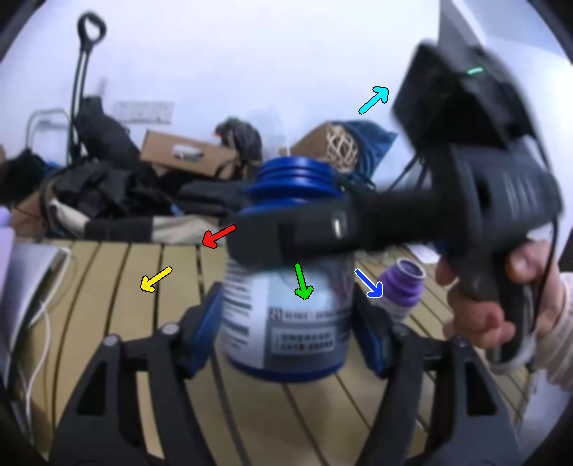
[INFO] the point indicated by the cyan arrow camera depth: 895 mm
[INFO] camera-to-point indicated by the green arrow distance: 82 mm
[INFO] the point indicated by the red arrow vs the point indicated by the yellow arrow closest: The point indicated by the yellow arrow
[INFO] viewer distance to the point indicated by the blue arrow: 235 mm
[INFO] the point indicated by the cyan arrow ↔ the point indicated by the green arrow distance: 1216 mm
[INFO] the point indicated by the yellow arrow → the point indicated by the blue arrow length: 287 mm
